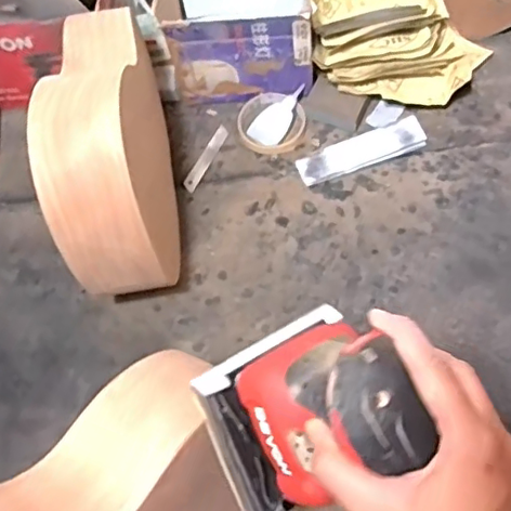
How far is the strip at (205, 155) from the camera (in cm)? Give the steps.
Endpoints: (225, 127), (186, 190)
Actual span ≈ 9.0 cm
Span in pixels = √((225 − 186)² + (190 − 127)²) = 74 px
Focal length ≈ 630 px
Distance = focal length × actual span ÷ span in pixels = 630 × 9.0 ÷ 74 = 76.6 cm
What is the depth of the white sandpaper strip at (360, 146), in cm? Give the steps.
Endpoints: (299, 175), (423, 130)
Actual span ≈ 15.8 cm
Span in pixels = √((423 − 299)² + (175 − 130)²) = 132 px
Distance = focal length × actual span ÷ span in pixels = 630 × 15.8 ÷ 132 = 75.4 cm
